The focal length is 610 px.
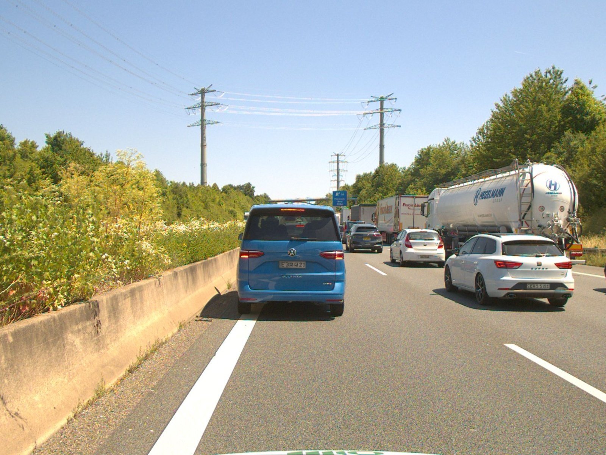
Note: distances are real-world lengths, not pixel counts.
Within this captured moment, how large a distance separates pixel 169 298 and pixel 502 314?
19.7 feet

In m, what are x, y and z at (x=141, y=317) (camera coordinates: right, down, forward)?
(-1.94, 1.03, 7.31)

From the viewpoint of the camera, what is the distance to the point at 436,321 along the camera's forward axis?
1013cm

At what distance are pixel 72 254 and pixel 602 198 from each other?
143 ft

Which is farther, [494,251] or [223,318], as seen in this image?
[494,251]

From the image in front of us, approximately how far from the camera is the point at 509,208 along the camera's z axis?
72.6 feet

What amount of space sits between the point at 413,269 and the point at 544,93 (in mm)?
39274

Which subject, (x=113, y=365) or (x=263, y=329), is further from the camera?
(x=263, y=329)

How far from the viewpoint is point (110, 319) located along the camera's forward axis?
6.30 m

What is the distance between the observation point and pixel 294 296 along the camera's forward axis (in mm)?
9969

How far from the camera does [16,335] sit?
4249 mm

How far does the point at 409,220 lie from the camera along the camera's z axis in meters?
50.3

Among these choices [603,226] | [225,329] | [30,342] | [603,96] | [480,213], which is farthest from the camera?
[603,96]

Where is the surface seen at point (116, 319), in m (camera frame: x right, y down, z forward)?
(-1.96, 0.92, 6.43)

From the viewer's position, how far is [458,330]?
30.1 feet

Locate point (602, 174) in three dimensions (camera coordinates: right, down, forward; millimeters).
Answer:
(21195, -3603, 43320)

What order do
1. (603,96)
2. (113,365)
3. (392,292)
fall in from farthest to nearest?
(603,96)
(392,292)
(113,365)

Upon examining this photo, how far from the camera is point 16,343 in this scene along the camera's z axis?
424 cm

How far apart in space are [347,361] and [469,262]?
7.34 metres

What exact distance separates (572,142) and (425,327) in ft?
150

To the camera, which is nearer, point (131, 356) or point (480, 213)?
point (131, 356)

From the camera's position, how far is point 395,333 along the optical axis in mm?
8994

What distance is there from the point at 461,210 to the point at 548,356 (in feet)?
70.6
